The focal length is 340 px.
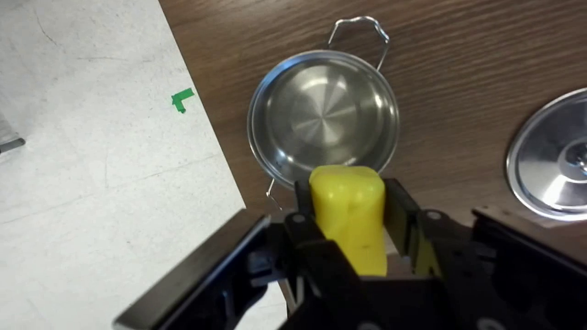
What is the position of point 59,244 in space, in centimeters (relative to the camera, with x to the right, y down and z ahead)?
(-92.9, 31.3, 133.6)

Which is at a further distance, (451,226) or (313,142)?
(313,142)

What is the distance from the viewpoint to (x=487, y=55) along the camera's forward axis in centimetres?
22.3

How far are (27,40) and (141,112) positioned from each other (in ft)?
1.31

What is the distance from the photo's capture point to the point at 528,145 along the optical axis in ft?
0.77

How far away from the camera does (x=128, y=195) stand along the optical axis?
121.0 centimetres

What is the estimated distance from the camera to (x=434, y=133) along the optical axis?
0.25 m

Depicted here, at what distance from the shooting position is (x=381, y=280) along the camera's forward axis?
3.80 inches

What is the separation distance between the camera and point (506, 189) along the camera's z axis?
9.96 inches

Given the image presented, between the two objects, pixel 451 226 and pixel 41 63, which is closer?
pixel 451 226

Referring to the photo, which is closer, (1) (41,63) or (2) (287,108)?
(2) (287,108)

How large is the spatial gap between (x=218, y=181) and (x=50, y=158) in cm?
61.3

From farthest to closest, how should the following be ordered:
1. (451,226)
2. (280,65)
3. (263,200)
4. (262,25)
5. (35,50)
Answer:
(35,50), (263,200), (262,25), (280,65), (451,226)

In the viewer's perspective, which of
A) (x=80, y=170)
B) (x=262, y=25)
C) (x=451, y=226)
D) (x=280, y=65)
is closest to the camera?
(x=451, y=226)

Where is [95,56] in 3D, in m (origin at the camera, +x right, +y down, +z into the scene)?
(-0.608, -0.336, 1.032)

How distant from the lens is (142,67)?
1.03 meters

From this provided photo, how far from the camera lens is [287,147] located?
0.26 meters

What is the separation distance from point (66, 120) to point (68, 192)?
0.28 meters

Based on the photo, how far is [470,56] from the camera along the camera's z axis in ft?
0.74

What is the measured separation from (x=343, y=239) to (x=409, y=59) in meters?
0.14

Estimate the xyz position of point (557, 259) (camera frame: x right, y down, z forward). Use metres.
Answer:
(0.078, 0.028, 0.100)

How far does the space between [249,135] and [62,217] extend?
137.3 cm

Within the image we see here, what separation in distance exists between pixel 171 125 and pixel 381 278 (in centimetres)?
108.7
